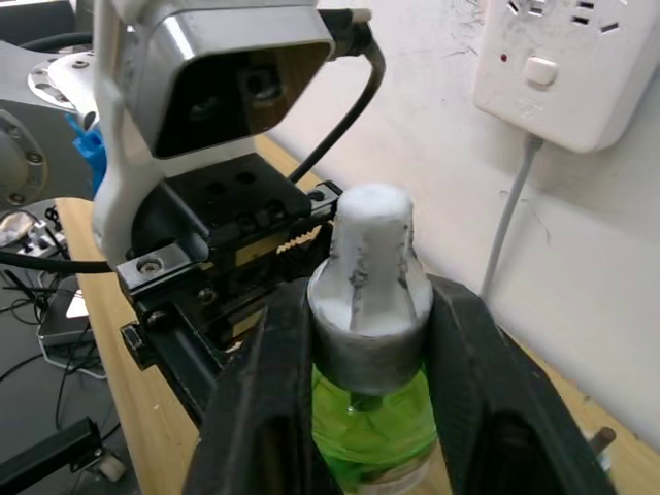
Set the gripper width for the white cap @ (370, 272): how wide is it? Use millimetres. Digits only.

25

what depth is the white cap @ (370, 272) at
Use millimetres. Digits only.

74

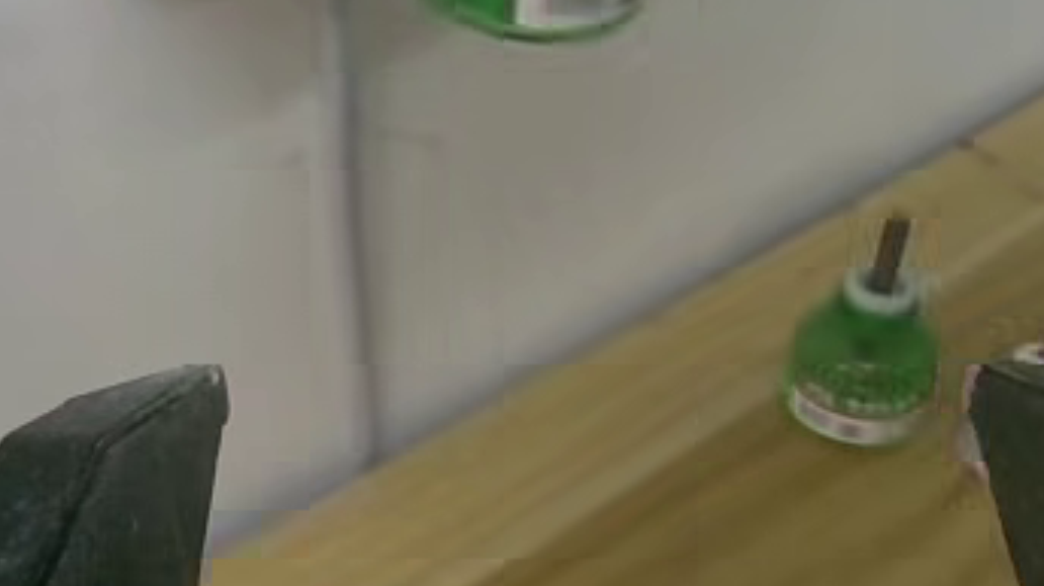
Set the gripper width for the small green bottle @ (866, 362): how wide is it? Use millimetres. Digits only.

40

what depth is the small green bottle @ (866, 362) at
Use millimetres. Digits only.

353

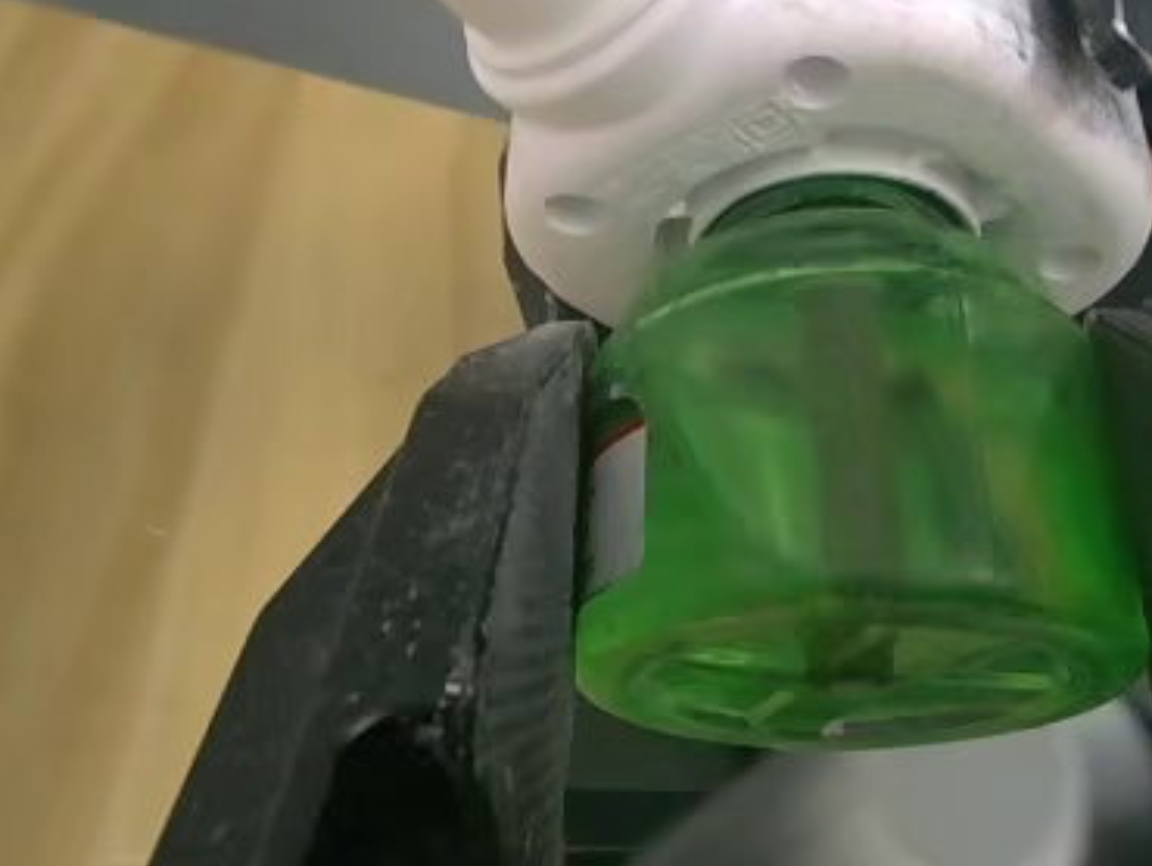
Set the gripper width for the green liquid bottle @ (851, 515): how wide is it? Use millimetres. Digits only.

33

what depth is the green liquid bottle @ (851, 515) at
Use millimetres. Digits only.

75

